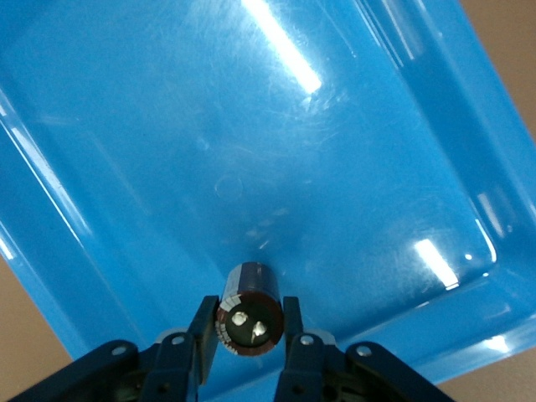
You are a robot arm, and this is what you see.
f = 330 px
[request] width of the capacitor?
[reply] 1.1 in.
[request] What is the distance between the camera and the glossy blue tray?
[reply] 7.0 in.
